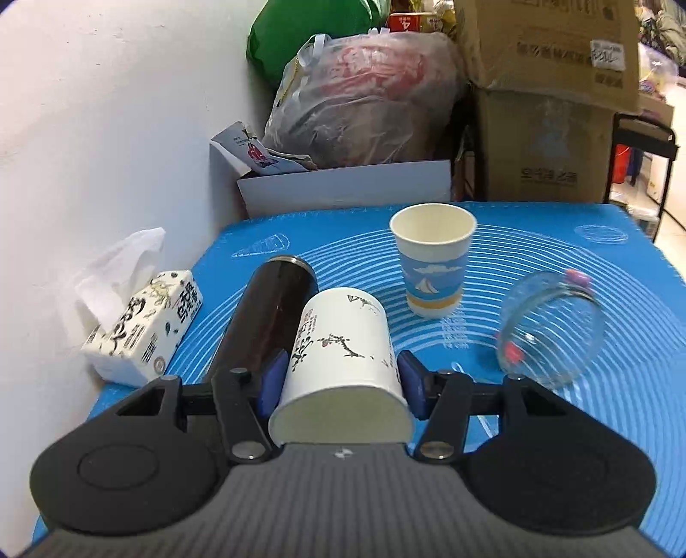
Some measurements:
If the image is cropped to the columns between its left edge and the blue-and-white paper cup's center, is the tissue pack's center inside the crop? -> Yes.
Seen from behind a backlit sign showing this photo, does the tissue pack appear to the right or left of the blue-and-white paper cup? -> Right.
